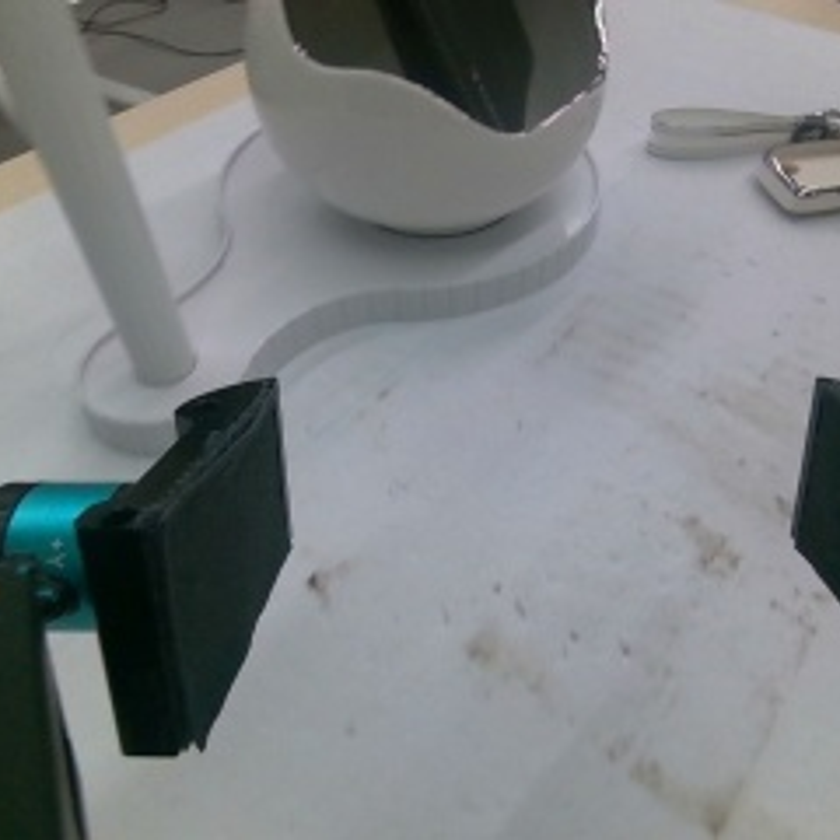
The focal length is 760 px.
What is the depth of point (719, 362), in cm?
28.1
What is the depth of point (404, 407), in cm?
26.4
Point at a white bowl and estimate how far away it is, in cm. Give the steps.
Pixel: (428, 162)
Edges: (260, 117), (596, 117)
Span in pixels = 596 − 260 = 336 px
True span ≈ 12.0 cm
Depth = focal length × true span / span in pixels = 760 × 12.0 / 336 = 27.1 cm
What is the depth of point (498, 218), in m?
0.31
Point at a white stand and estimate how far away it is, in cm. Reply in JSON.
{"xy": [330, 274], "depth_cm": 29.0}
